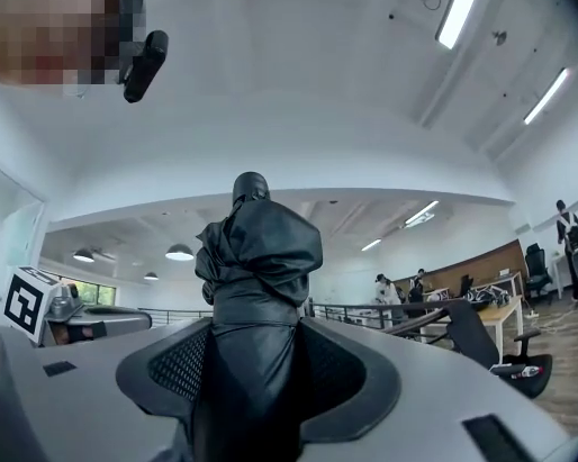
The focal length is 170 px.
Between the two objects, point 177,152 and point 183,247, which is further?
point 183,247

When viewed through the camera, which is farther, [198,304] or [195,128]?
[198,304]

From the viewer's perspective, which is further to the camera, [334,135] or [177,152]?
[334,135]

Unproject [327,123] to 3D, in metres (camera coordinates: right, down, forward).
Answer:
(0.517, -1.350, 1.952)

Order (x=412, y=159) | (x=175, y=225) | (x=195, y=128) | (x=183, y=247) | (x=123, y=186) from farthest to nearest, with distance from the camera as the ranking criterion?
(x=175, y=225) → (x=183, y=247) → (x=412, y=159) → (x=195, y=128) → (x=123, y=186)

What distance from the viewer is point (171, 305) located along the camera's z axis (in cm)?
604.3

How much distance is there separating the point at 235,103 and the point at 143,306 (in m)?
8.698

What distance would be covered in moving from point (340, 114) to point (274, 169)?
1.444 m

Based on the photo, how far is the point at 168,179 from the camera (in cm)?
138.3

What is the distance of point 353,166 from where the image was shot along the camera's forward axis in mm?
1685

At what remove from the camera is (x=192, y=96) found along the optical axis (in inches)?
67.75

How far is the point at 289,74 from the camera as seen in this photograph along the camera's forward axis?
1764 millimetres

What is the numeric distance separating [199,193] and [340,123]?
6.281 feet

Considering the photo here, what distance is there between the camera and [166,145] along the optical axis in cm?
154.6

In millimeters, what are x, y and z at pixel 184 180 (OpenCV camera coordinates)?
(-971, -488, 1394)

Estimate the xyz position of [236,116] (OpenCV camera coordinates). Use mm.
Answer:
(-606, -1423, 1805)

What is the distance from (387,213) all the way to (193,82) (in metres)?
5.888

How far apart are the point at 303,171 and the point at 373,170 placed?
794 mm

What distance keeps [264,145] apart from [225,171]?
0.514 meters

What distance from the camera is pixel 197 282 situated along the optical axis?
6587 millimetres

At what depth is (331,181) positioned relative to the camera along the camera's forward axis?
5.109 ft

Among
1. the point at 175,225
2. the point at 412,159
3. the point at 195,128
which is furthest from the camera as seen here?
the point at 175,225

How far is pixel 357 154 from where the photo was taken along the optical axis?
177.5 centimetres
